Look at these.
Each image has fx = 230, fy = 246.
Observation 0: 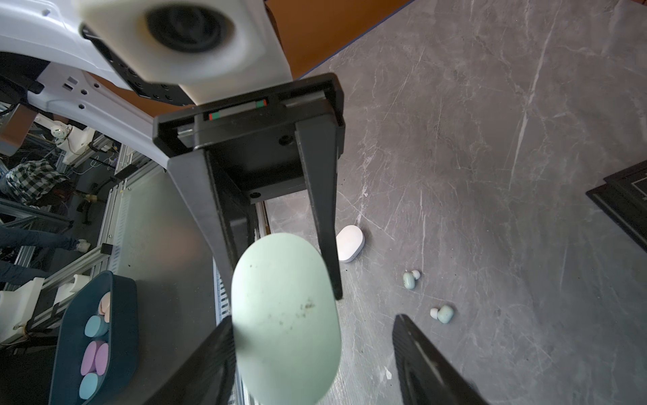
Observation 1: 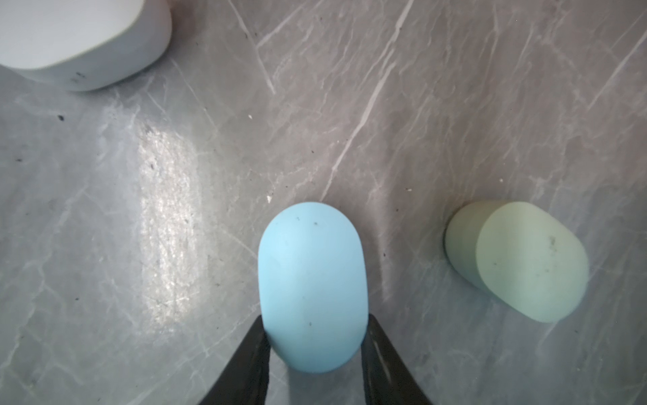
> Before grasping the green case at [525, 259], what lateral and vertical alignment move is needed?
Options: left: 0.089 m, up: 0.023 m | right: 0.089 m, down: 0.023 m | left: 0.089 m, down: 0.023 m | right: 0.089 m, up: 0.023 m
right: 0.089 m, up: 0.023 m
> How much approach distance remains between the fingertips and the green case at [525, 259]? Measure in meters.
0.011 m
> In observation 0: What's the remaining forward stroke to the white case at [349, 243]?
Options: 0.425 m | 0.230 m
0.230 m
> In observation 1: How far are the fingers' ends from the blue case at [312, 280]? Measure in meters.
0.028 m
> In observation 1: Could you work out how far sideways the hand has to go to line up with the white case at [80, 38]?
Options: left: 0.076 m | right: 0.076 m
left: 0.076 m
